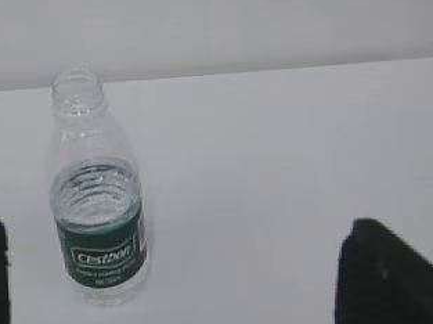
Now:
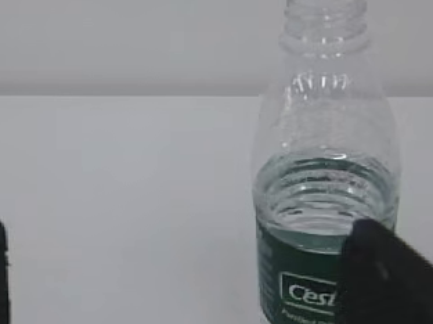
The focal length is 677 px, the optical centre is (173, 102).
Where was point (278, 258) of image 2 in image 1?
[69, 239]
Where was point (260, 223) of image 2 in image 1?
[57, 220]
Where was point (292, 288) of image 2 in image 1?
[79, 256]
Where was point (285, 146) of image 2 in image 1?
[64, 172]
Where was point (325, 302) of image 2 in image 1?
[101, 261]
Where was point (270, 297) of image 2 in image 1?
[69, 262]
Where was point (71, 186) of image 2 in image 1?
out of view
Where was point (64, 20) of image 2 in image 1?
out of view
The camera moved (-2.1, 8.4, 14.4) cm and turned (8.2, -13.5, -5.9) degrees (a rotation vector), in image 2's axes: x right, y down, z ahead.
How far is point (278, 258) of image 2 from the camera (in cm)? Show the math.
Match in image 1: (69, 239)
Lens distortion: small
Without the rotation = (69, 239) rotated by (-8.2, 13.5, 5.9) degrees = (209, 338)
Parallax in y = 338 - 258 = 80 px
Pixels from centre = 338 - 102 = 236 px
Depth = (focal length * move down - pixels from centre * move ahead) / parallax = (677 * 8.4 - 236 * 14.4) / 80 = (5686.8 - 3398.4) / 80 = 2288.4 / 80 = 28.6 cm
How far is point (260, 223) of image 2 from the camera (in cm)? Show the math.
Match in image 1: (57, 220)
Lens distortion: small
Without the rotation = (57, 220) rotated by (-8.2, 13.5, 5.9) degrees = (200, 316)
Parallax in y = 316 - 223 = 93 px
Pixels from centre = 316 - 102 = 214 px
Depth = (focal length * move down - pixels from centre * move ahead) / parallax = (677 * 8.4 - 214 * 14.4) / 93 = (5686.8 - 3081.6) / 93 = 2605.2 / 93 = 28.0 cm
